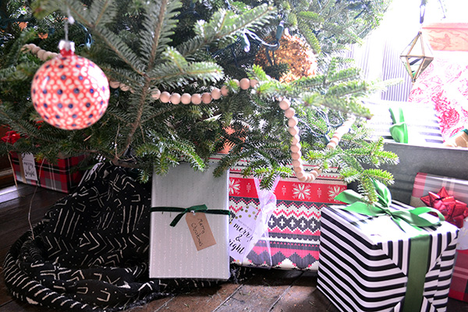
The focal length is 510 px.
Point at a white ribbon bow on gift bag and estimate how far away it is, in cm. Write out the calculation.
Location: (263, 221)
Opposite edges: (258, 260), (278, 176)
Size in pixels = √((278 - 258)² + (260 - 176)²) = 86 px
Physical size ≈ 20.1 cm
Distance from the camera = focal length × physical size / size in pixels = 510 × 20.1 / 86 = 119.2 cm
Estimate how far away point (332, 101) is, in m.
0.812
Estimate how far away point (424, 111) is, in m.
1.277
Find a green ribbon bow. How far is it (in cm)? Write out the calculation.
Location: (385, 209)
Opposite edges: (335, 196), (440, 222)
Size in pixels = √((440 - 335)² + (222 - 196)²) = 108 px
Physical size ≈ 22.5 cm
Distance from the camera = focal length × physical size / size in pixels = 510 × 22.5 / 108 = 106.2 cm
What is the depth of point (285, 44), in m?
0.967
